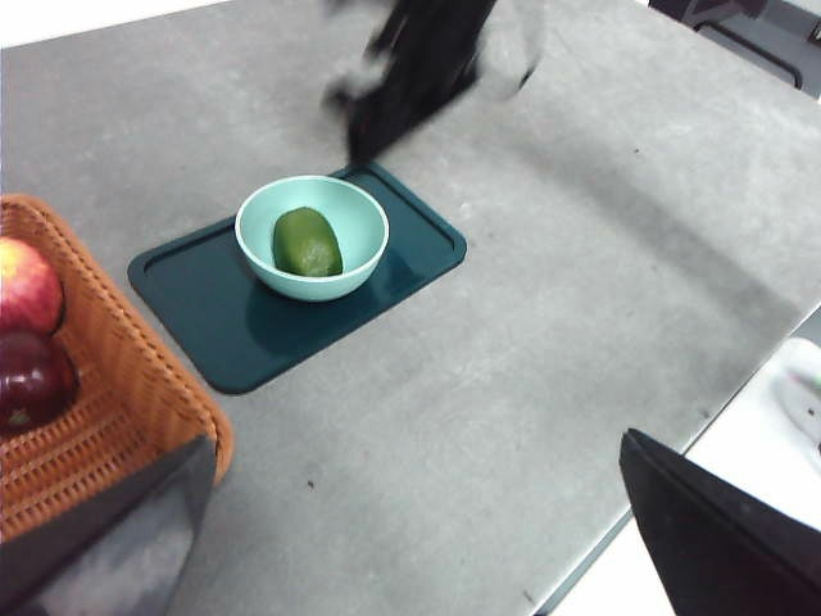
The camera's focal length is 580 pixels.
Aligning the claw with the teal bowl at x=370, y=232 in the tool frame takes 4 cm left and 4 cm down.
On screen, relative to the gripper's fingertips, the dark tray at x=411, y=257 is higher.
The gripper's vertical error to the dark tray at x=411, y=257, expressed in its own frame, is 7 cm down.
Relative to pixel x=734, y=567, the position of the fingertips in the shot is higher.
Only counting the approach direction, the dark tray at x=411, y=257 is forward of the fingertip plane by 42 cm.
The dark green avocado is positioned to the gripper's left.
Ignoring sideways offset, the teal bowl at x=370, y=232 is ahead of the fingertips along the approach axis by 39 cm.
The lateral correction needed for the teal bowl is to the left.
